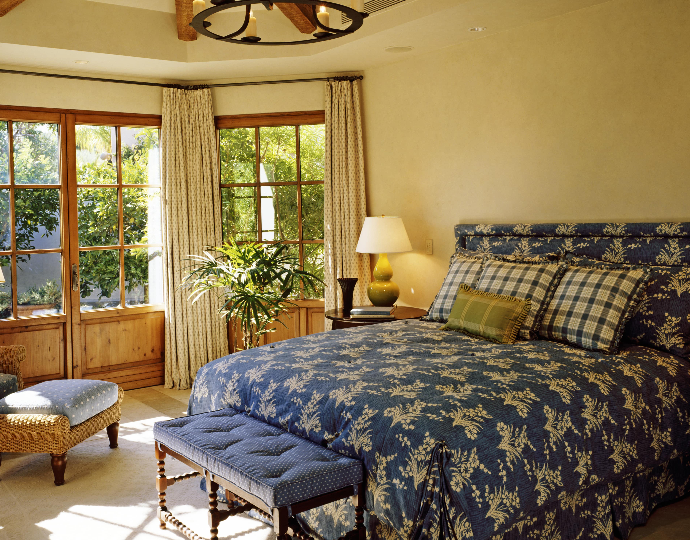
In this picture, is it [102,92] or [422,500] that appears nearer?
[422,500]

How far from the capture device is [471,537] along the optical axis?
2.20 m

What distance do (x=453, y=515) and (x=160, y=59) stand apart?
4.16 meters

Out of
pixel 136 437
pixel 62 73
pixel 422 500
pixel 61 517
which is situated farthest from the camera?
pixel 62 73

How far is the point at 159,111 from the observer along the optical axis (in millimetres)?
5692

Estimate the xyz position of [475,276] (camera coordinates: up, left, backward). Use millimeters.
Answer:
(-41, -803, -4055)

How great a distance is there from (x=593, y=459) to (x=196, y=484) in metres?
2.08

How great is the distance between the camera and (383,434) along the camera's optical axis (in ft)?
7.81

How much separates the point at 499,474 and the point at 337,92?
3.95 metres

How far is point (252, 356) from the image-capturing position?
3386 mm

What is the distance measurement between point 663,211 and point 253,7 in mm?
3372

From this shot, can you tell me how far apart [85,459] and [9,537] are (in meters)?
0.99

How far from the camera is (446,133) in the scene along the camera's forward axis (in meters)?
4.93

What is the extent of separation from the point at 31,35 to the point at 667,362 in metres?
4.48

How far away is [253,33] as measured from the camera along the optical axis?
3.20 m

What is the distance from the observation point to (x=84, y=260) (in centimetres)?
551

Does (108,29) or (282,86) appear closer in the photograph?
(108,29)

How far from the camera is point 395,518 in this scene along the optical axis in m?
2.27

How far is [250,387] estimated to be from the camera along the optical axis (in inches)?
122

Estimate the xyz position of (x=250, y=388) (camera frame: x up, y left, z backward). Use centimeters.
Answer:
(-55, 44, -310)

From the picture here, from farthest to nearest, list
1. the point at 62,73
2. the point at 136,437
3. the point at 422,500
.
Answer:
the point at 62,73
the point at 136,437
the point at 422,500

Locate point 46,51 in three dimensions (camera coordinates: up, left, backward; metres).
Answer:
(1.57, 2.15, -4.70)
